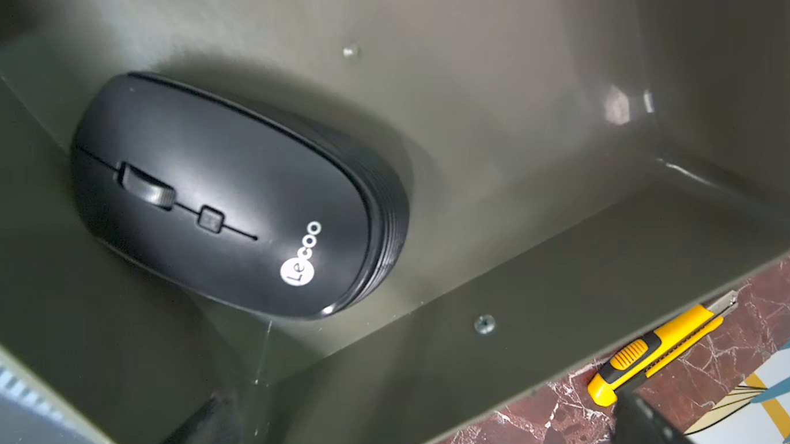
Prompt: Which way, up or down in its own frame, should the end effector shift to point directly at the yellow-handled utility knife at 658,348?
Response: Down

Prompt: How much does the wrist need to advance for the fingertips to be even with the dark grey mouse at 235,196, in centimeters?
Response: 3.2 cm

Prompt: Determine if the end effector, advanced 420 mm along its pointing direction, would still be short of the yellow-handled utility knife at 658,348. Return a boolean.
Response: False

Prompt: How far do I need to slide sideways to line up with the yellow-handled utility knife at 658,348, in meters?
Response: 0.213 m to the right

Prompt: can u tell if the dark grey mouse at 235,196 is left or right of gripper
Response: Left

